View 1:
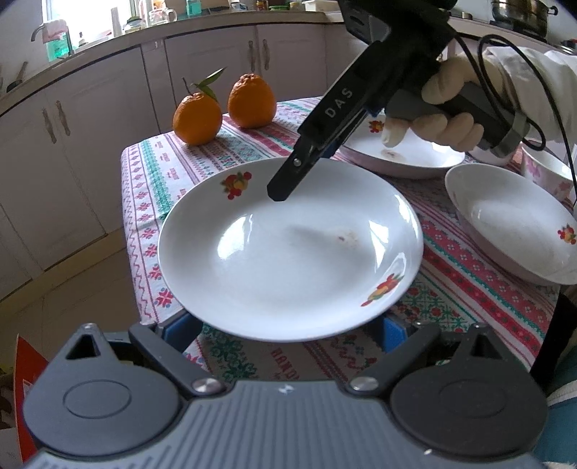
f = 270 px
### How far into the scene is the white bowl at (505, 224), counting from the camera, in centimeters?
20.7 centimetres

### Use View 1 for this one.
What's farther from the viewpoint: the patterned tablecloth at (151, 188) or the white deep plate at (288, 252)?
The patterned tablecloth

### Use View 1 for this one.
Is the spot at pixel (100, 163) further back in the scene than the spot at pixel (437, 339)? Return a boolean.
True

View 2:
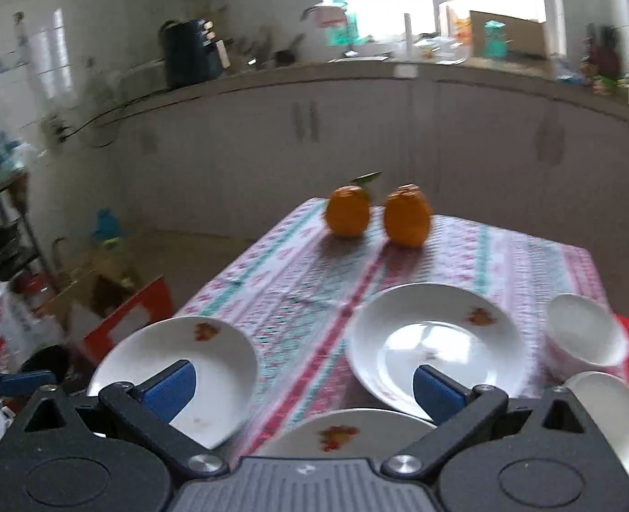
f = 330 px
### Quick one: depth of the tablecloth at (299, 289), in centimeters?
43.7 centimetres

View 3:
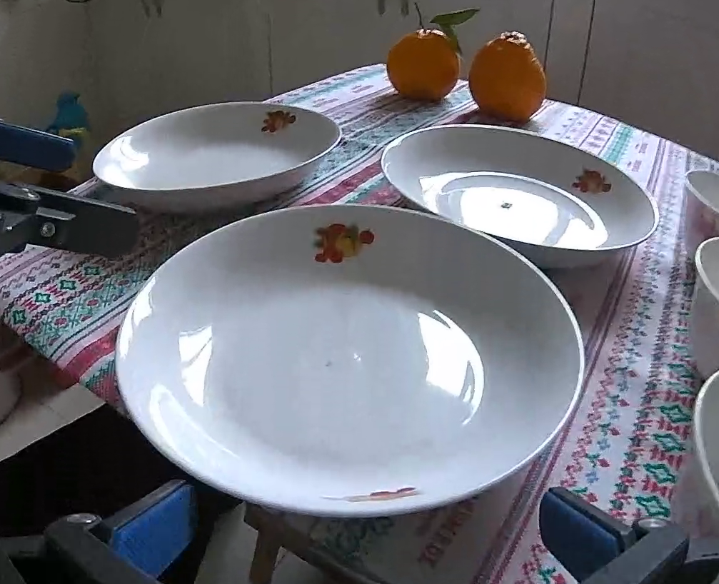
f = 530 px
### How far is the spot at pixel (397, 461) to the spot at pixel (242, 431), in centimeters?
5.9 centimetres

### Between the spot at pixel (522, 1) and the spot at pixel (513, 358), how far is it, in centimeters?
106.9 centimetres

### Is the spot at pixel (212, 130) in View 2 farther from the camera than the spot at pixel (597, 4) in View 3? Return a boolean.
True

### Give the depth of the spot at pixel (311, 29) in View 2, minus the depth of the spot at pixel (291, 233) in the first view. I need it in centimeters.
116.9 centimetres

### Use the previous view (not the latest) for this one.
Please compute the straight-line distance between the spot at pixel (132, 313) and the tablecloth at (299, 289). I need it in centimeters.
61.0 centimetres

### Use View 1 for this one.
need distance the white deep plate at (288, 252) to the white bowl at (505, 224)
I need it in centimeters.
22.6 centimetres

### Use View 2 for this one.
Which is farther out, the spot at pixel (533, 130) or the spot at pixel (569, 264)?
The spot at pixel (533, 130)

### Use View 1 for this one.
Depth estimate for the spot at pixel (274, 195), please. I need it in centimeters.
18.3 centimetres

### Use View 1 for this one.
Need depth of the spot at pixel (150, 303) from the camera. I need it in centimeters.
17.2 centimetres

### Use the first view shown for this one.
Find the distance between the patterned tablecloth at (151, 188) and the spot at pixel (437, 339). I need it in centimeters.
31.8 centimetres

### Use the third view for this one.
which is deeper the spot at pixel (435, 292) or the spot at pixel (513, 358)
The spot at pixel (435, 292)

